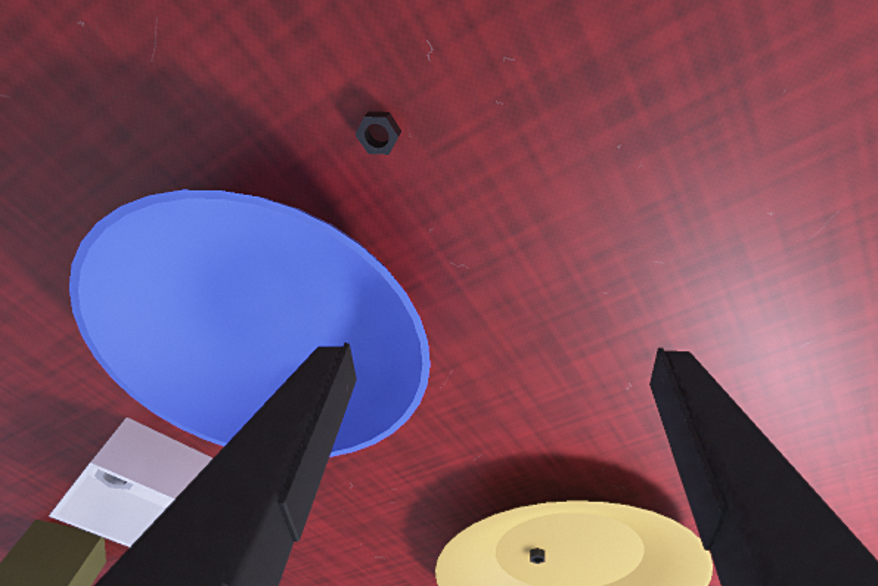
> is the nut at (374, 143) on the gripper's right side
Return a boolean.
false
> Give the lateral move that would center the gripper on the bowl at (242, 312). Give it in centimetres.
11.4 centimetres left or so.
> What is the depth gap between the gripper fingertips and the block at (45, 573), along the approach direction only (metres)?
About 0.068 metres.
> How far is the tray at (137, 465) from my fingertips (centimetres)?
The fingertips are 24.5 centimetres from the tray at (137, 465).
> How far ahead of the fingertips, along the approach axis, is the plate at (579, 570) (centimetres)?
It's 9.3 centimetres.
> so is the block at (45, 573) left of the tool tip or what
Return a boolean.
true
